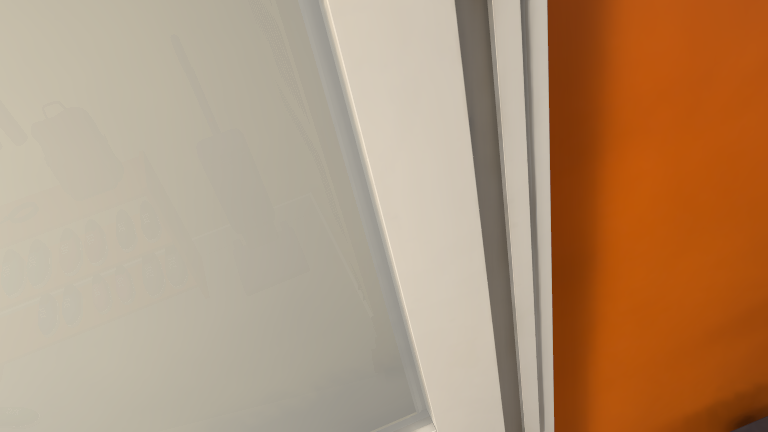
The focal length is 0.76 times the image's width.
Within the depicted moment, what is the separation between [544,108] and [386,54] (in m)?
0.223

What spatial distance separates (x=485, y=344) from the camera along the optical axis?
30.52 inches

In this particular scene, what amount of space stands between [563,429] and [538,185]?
0.829 metres

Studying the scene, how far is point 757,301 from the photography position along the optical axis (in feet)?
4.071

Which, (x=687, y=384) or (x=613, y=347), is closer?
(x=613, y=347)

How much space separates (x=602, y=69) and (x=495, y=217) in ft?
0.839

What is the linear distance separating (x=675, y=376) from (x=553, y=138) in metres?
0.807

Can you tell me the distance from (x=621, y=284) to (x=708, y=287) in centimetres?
22.5

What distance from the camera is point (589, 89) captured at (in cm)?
78.9

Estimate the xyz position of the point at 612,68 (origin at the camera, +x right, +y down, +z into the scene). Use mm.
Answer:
(301, -195, 780)

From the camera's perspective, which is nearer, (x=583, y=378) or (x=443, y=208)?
(x=443, y=208)

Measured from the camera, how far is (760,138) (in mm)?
946

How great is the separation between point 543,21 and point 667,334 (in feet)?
2.882

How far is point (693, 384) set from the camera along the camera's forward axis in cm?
137.5

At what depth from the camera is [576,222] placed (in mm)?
933

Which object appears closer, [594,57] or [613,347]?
[594,57]

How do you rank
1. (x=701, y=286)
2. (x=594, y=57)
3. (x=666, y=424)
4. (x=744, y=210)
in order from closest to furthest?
(x=594, y=57) < (x=744, y=210) < (x=701, y=286) < (x=666, y=424)

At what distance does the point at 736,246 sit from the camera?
1101 millimetres

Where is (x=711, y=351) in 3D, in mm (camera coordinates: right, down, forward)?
(725, 300, 1308)

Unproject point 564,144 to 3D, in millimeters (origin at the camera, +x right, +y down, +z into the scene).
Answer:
(254, -101, 832)

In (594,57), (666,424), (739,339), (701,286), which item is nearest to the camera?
(594,57)

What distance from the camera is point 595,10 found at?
2.368 feet

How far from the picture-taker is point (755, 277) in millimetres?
1184
